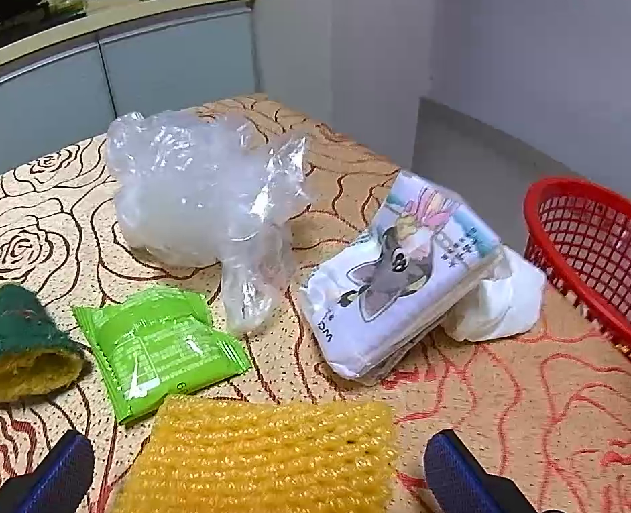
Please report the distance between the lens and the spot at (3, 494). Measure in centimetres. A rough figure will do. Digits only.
6
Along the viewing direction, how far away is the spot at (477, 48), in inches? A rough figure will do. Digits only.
73
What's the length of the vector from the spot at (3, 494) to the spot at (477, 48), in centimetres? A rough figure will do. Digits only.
232
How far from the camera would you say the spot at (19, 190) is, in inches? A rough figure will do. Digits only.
11
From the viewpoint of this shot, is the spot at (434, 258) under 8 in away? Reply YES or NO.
YES
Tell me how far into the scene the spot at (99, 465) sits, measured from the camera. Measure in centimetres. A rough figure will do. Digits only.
12
